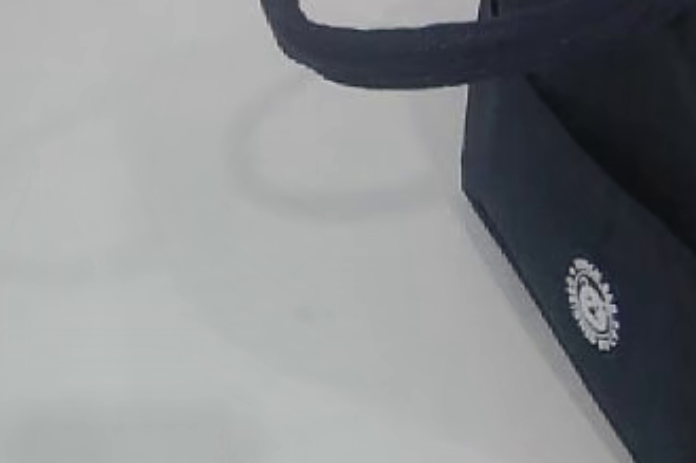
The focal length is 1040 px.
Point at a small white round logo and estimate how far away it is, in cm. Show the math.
Location: (589, 303)
Edge pixels: (581, 259), (604, 351)
Size in pixels = sqrt((604 - 581)^2 + (351 - 259)^2) = 95 px
Actual size: about 3.6 cm
Distance = focal length * actual size / size in pixels = 1040 * 3.6 / 95 = 39.4 cm
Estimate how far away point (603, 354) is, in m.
0.392
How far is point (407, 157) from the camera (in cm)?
52.6
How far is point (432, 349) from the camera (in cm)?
45.1
